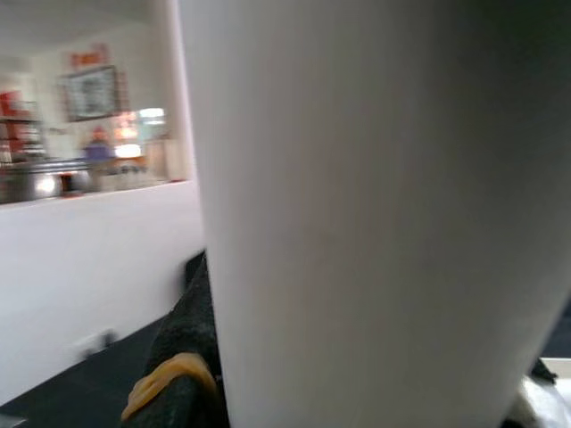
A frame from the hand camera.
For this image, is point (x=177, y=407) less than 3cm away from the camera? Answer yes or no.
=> no
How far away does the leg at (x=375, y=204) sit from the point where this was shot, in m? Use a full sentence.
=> From the lens, the leg at (x=375, y=204) is about 0.049m away.
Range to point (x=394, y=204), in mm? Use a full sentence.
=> The z-distance from the camera to point (x=394, y=204) is 48mm.
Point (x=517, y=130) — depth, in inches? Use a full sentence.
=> Along the camera's viewing axis, point (x=517, y=130) is 1.7in out.
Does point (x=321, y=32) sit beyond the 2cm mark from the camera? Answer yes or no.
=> yes
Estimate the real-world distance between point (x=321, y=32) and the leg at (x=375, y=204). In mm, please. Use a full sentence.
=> The Euclidean distance from point (x=321, y=32) to the leg at (x=375, y=204) measures 23mm.
